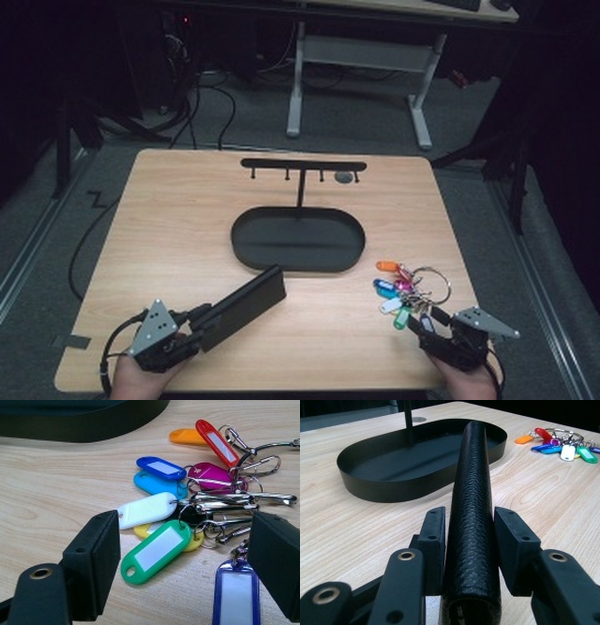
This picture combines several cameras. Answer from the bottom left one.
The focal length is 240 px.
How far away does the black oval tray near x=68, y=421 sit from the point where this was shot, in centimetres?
23.1 cm.
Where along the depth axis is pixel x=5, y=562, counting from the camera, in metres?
0.165 m.
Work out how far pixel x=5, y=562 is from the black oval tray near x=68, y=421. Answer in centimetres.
13.7 cm.
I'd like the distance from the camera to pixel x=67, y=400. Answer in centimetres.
32.2 cm.
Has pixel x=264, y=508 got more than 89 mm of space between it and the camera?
Yes.
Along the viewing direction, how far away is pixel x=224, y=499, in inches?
5.7 in.
